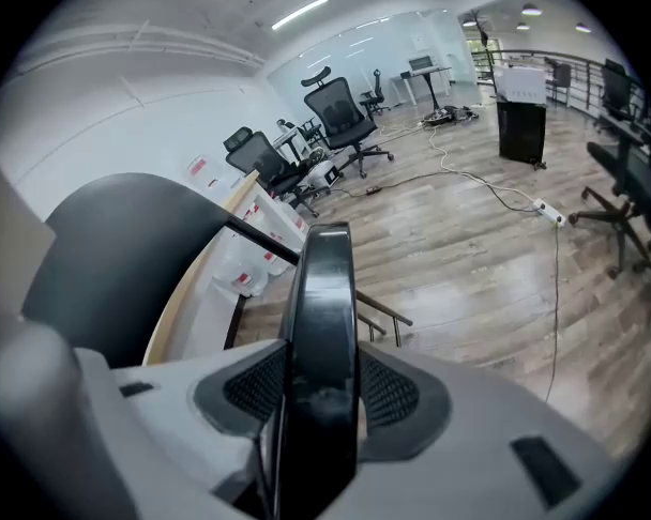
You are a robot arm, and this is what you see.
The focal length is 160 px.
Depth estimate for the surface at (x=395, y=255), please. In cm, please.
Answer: about 92.4 cm
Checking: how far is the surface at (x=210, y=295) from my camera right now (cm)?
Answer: about 117.4 cm
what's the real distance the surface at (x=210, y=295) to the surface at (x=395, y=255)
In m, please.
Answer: about 1.443 m
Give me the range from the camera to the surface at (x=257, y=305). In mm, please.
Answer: about 1338 mm
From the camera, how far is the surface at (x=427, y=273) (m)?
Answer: about 0.762 m
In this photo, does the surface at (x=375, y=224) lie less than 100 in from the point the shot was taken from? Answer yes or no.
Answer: yes
